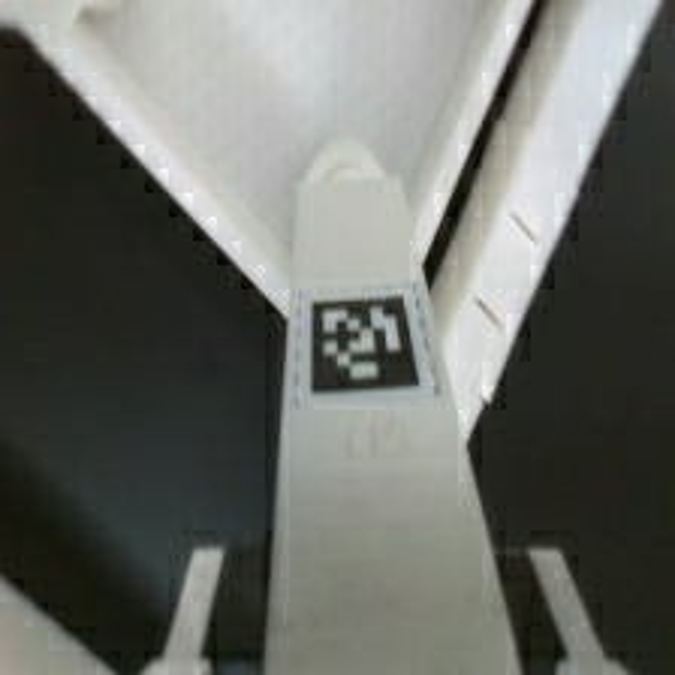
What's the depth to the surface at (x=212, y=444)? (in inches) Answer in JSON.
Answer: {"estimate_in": 7.9}
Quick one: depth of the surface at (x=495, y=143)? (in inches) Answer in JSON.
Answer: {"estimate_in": 6.5}
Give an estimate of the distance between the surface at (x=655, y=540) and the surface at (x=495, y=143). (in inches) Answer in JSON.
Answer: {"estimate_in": 5.5}
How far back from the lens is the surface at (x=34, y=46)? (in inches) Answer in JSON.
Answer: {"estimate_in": 6.8}
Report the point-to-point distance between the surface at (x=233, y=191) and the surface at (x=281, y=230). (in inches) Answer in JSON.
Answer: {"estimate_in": 0.8}
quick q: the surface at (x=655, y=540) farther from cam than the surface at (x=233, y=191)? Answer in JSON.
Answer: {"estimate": true}
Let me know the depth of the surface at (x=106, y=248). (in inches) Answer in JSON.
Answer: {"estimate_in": 7.3}
